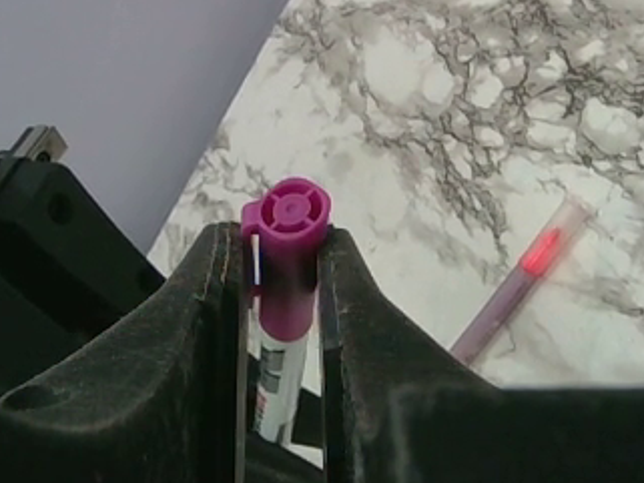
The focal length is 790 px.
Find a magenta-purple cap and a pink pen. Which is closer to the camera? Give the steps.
Magenta-purple cap: pixel (287, 219), depth ≈ 13.2 cm
Pink pen: pixel (568, 221), depth ≈ 37.6 cm
Compare the depths: 13.2 < 37.6
Closer to the camera: magenta-purple cap
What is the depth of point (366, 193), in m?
0.510
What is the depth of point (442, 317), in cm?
41.7
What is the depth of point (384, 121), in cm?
52.5
